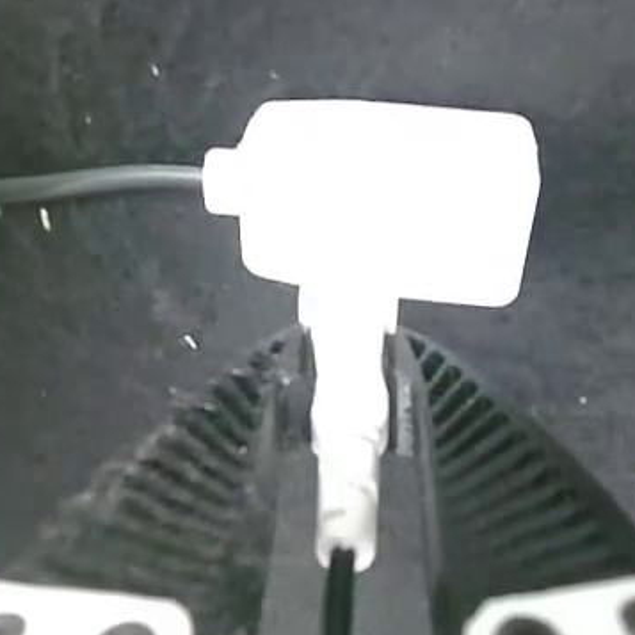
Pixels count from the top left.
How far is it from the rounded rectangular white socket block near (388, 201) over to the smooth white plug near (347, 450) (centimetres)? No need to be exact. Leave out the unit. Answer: 4
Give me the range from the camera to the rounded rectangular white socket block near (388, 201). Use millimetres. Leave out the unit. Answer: 125
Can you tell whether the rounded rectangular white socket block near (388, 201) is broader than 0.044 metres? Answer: Nope.
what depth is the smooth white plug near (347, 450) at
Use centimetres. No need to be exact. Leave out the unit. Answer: 12
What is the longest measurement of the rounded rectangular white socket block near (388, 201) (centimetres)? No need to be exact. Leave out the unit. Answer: 5
